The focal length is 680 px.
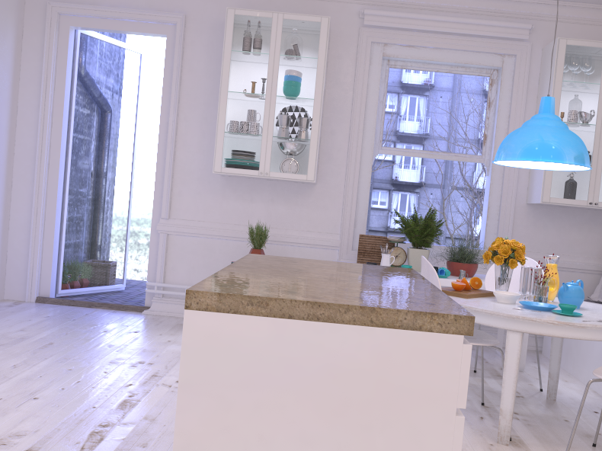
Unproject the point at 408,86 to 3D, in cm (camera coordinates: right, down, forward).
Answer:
(93, -121, 586)

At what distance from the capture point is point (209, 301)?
5.02 feet

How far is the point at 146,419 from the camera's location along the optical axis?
124 inches

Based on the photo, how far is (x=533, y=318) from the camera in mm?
3094

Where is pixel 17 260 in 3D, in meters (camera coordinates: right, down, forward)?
(-2.44, 0.30, 5.91)

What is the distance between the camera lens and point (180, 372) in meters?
1.54

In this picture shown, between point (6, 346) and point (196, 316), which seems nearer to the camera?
point (196, 316)

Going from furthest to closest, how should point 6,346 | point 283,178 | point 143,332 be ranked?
point 283,178, point 143,332, point 6,346

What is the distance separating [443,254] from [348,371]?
151 inches

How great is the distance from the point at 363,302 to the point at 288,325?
7.5 inches

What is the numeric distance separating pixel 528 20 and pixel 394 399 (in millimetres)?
4954

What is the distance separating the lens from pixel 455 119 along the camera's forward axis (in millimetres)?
5848

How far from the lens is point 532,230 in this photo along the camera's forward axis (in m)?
5.70

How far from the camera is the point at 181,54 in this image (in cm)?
576

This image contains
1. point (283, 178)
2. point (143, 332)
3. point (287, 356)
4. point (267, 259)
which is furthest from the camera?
point (283, 178)

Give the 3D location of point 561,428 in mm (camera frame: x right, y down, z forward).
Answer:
(1381, 1075, 3514)

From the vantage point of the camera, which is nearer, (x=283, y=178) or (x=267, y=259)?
(x=267, y=259)

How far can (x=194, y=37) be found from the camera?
5785 millimetres

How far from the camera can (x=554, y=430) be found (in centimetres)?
346

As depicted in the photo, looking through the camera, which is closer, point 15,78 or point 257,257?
point 257,257

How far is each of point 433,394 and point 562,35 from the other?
496cm

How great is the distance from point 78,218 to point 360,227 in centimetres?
261

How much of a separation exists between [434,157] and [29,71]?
11.6 feet
